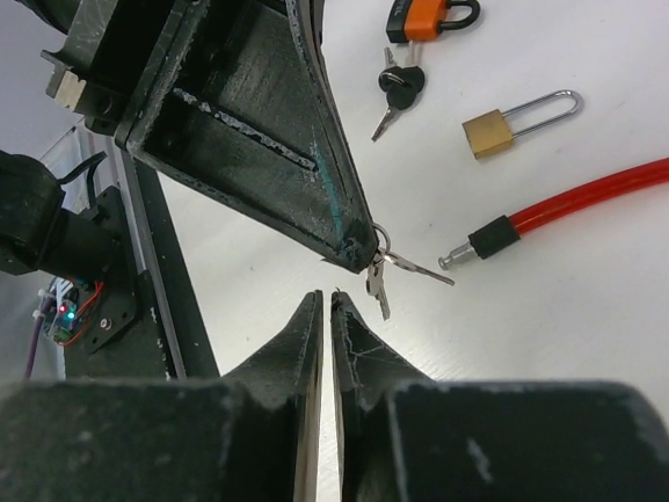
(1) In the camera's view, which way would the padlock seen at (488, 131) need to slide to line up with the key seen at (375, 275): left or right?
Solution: Left.
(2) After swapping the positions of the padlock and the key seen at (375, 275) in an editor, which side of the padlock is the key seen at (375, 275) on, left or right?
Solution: Right.
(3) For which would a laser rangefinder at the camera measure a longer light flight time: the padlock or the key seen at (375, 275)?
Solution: The padlock.
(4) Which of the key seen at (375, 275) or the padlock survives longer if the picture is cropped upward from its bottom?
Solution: The padlock.
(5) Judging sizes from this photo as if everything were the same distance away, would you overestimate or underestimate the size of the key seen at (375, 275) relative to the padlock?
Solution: Overestimate.
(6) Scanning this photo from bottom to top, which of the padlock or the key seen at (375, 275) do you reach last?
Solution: The padlock.
